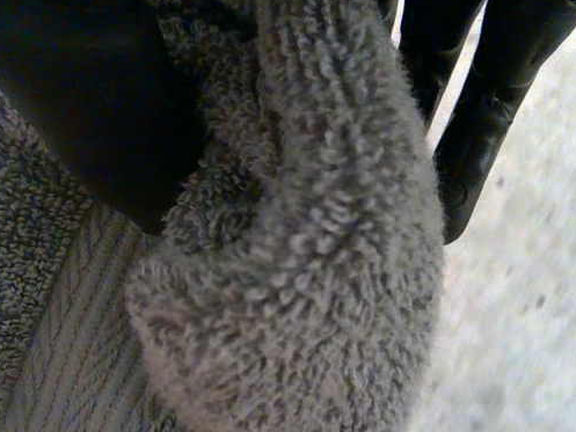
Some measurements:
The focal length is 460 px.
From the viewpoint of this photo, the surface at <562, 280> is 45.6 cm away.
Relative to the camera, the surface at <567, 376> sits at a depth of 42.6 cm.
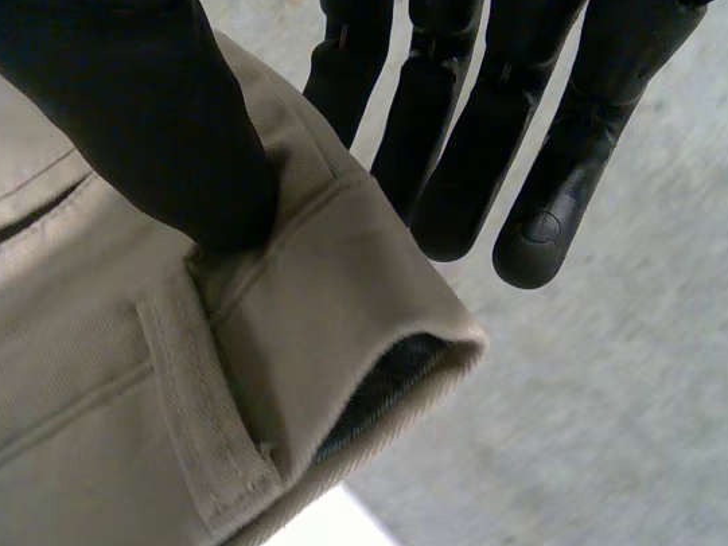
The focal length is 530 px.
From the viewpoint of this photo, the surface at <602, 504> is 58.5 cm away.
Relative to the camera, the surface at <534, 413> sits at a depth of 60.6 cm.
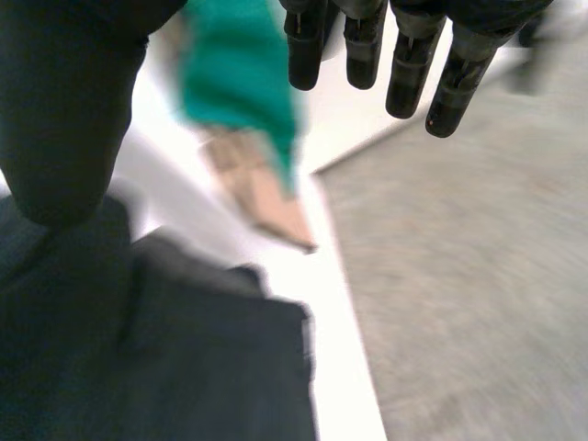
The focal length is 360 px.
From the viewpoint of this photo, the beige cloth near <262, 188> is 49.7 cm away.
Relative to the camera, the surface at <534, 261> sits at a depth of 57.4 cm.
